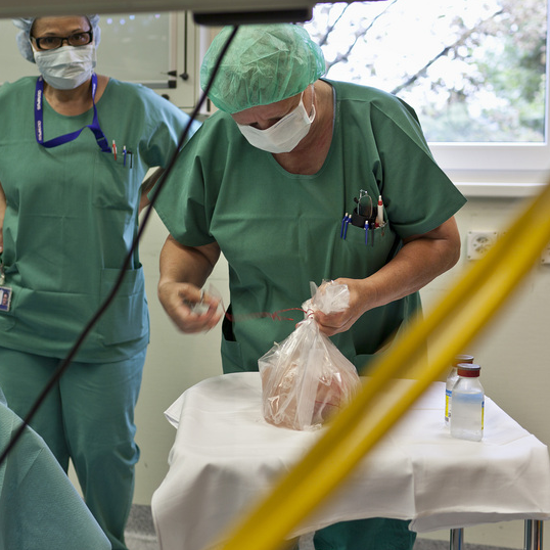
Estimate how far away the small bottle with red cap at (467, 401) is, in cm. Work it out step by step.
Edges: (468, 362), (465, 439)
Actual span ≈ 13.8 cm
Apparent span = √((468 - 465)² + (439 - 362)²) = 77 px
Focal length ≈ 770 px
Distance from the camera = focal length × actual span / apparent span = 770 × 13.8 / 77 = 138.0 cm
